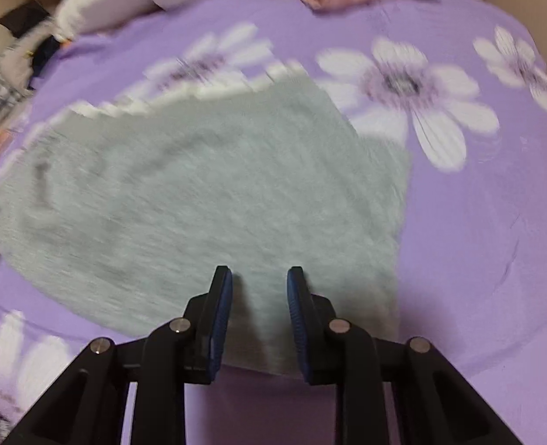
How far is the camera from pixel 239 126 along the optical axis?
0.204 metres

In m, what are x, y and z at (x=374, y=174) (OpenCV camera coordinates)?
(0.066, -0.030, 0.164)

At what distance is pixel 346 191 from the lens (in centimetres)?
15.8

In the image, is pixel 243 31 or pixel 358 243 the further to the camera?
pixel 243 31

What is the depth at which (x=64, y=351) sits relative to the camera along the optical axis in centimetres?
13.3

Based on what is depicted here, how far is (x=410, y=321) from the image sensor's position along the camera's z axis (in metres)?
0.126

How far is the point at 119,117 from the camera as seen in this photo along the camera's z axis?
0.766 feet

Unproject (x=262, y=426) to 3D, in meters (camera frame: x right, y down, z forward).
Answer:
(-0.004, 0.104, 0.107)

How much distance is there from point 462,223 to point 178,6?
2.043 ft

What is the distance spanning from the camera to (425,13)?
31.0cm

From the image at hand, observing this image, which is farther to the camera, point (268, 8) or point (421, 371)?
point (268, 8)

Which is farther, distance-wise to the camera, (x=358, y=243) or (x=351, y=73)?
(x=351, y=73)

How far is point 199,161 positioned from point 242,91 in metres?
0.088

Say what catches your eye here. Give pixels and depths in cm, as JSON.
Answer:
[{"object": "garment", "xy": [196, 201], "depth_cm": 17.2}]

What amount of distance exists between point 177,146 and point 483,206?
0.245m

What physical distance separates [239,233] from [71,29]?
0.764 metres

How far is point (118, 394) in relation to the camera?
56 mm

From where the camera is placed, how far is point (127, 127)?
8.67 inches
